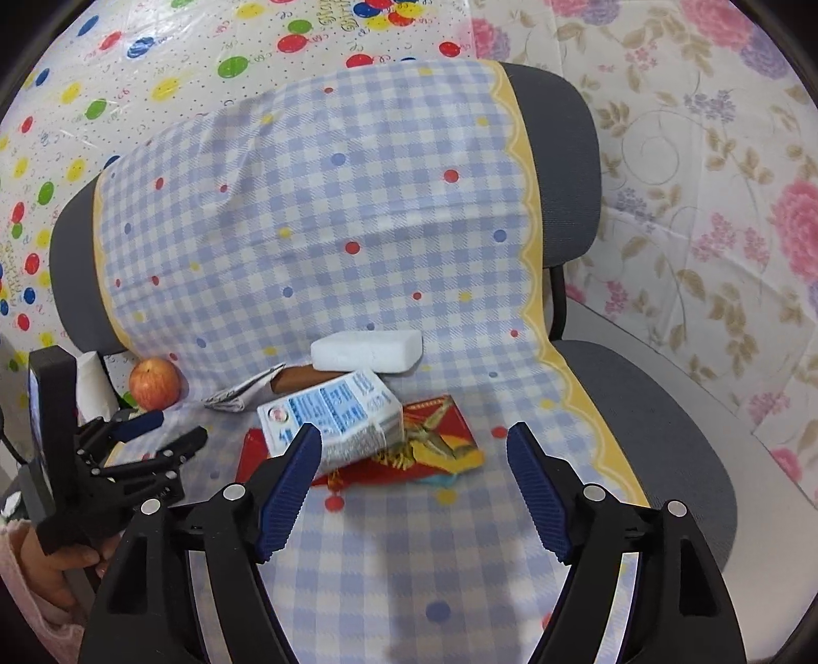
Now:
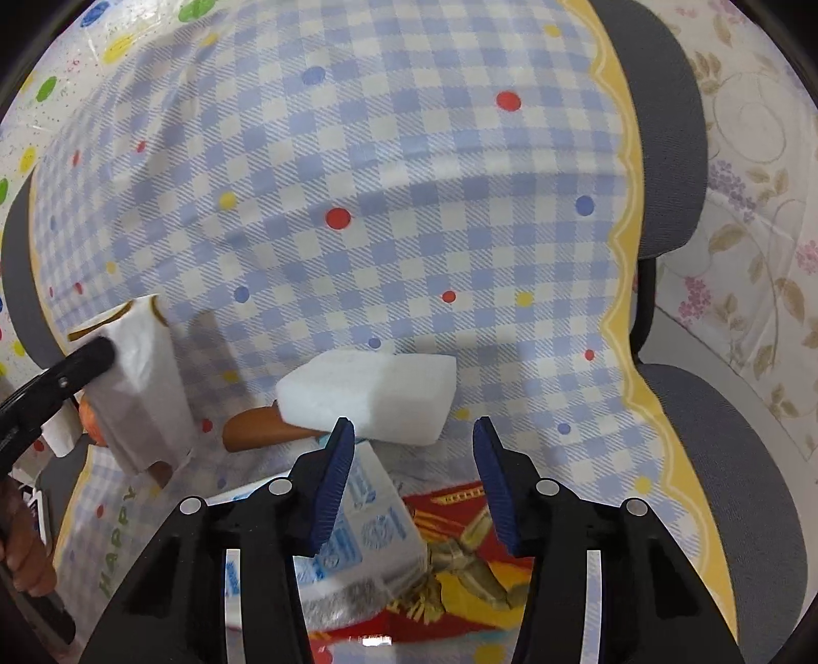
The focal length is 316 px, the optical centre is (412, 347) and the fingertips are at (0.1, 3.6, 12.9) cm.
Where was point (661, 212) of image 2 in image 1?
[558, 234]
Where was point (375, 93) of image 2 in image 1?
[374, 174]
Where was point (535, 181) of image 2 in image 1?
[465, 224]
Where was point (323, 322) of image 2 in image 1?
[338, 312]
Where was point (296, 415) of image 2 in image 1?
[324, 363]
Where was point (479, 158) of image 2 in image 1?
[432, 213]
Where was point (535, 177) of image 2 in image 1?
[466, 221]
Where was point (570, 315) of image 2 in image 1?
[497, 306]
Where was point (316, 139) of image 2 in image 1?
[341, 200]
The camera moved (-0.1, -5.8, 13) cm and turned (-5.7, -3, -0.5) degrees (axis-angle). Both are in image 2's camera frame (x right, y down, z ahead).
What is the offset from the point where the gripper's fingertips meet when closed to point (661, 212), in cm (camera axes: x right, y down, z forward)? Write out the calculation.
In image 1: (558, 234)
Lens distortion: too large to triangulate
Depth: about 16.3 cm
Right of the camera: about 18.5 cm
Down from the camera: about -10.1 cm
Offset = (right, down, depth) - fingertips = (18.5, -10.1, 16.3) - (0.1, 3.6, 12.9) = (18.4, -13.7, 3.4) cm
Between the fingers? no
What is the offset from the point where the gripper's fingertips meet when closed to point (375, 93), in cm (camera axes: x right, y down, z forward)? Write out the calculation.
In image 1: (374, 174)
Lens distortion: too large to triangulate
Depth: about 13.5 cm
Right of the camera: about -2.1 cm
Down from the camera: about -14.5 cm
Offset = (right, down, depth) - fingertips = (-2.1, -14.5, 13.5) - (0.1, 3.6, 12.9) = (-2.2, -18.1, 0.6) cm
Between the fingers? no
